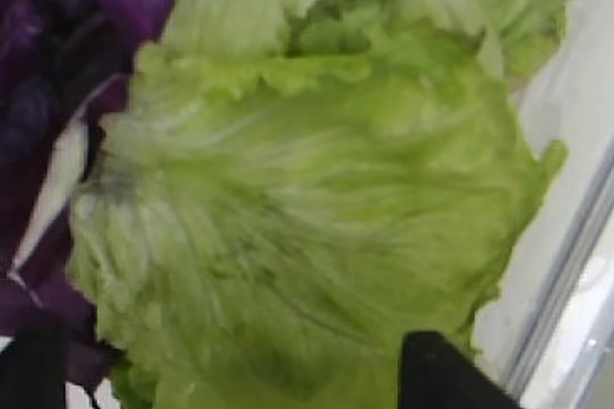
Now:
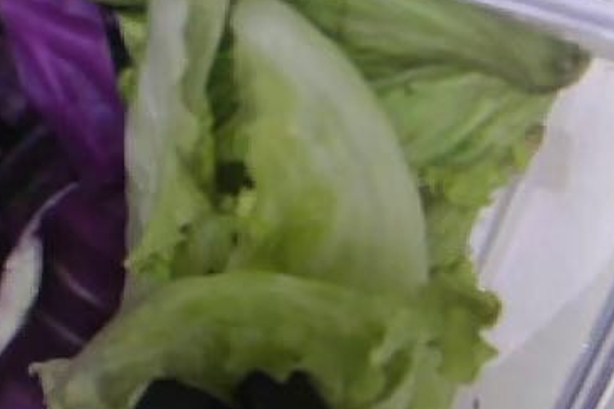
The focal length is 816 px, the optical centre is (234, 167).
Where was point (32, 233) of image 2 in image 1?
[79, 118]
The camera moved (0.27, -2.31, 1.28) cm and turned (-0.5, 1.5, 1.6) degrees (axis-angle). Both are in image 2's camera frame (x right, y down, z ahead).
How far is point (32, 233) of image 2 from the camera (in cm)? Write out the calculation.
Match in image 1: (79, 118)
Lens distortion: small
Without the rotation = (79, 118) rotated by (0.5, -1.5, -1.6) degrees = (55, 115)
Shift in y = 115 - 233 = -118 px
Pixels from centre = 115 - 167 = -52 px
Depth = (focal length * move down - pixels from centre * move ahead) / shift = (816 * (-2.31) - (-52) * 1.28) / (-118) = (-1884.96 - (-66.56)) / (-118) = -1818.4 / (-118) = 15.4 cm
